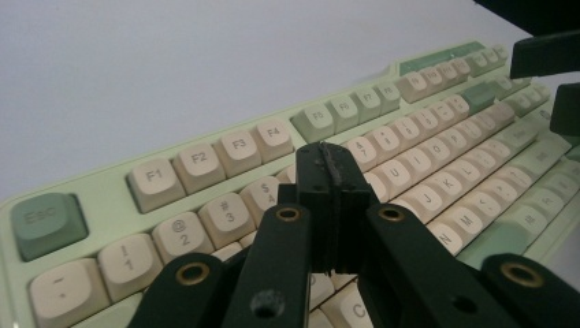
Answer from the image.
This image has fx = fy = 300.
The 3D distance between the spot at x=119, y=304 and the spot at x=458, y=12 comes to 48.6 cm.
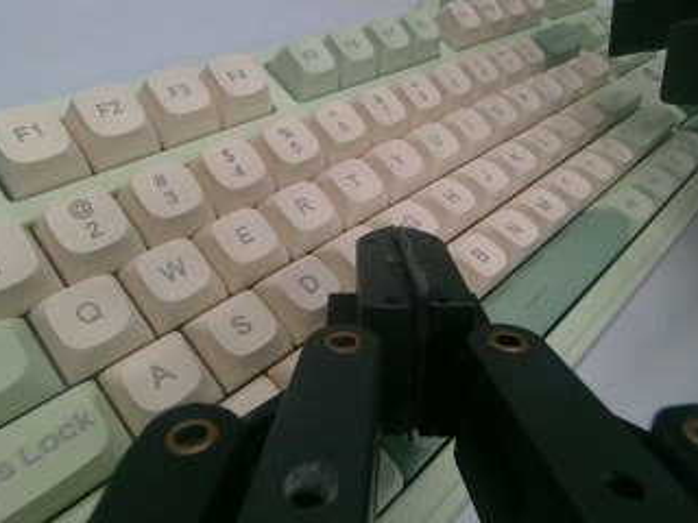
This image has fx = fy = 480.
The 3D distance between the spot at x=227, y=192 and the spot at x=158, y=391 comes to 5.1 cm.
